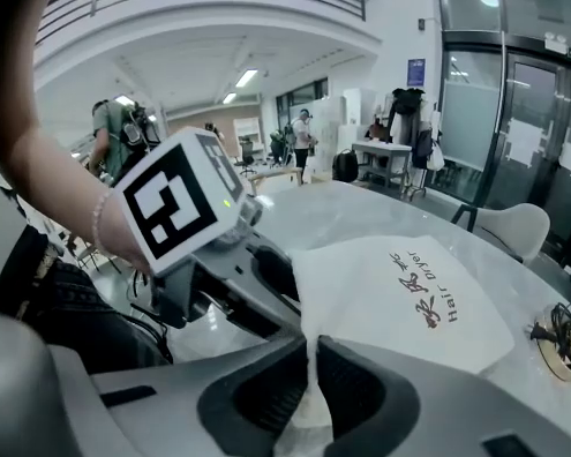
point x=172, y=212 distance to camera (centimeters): 9.6
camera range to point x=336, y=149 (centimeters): 326.3
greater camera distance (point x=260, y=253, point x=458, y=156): point x=458, y=156
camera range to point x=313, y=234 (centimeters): 39.5
